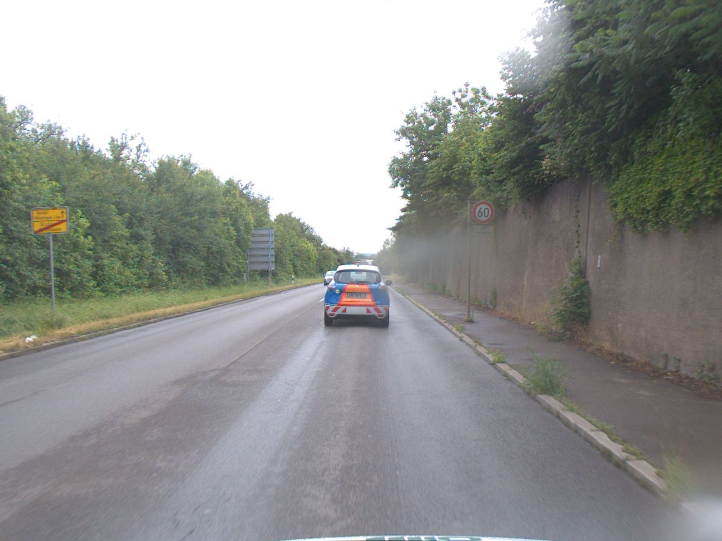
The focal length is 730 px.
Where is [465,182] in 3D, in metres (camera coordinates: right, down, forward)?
(5.94, -4.77, 41.16)

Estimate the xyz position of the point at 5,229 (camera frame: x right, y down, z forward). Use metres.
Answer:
(-10.48, -1.15, 21.87)

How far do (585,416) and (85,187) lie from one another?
29.5 metres

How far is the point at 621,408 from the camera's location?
24.7 feet

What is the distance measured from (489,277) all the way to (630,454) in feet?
68.0

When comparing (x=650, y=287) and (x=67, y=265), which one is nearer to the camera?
(x=650, y=287)

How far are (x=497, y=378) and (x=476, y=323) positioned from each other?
8.52 metres

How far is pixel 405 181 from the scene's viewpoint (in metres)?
48.6

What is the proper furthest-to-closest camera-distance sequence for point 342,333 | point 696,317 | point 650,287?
1. point 342,333
2. point 650,287
3. point 696,317

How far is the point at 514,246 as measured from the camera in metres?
22.0

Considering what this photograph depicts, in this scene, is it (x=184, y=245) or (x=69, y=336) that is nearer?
(x=69, y=336)

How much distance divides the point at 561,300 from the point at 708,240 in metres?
7.02

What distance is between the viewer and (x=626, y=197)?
1165cm

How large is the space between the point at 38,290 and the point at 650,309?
2029 cm

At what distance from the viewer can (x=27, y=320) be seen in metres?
18.3

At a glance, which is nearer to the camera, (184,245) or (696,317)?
(696,317)

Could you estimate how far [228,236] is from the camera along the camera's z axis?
5376 centimetres

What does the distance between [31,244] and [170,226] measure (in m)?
19.0

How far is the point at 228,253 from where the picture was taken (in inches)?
1998

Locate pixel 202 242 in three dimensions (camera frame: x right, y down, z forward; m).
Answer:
(-10.15, -1.71, 47.06)

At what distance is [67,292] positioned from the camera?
84.4 ft

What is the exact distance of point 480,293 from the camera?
2841 centimetres

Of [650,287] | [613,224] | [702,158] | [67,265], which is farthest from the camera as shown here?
[67,265]
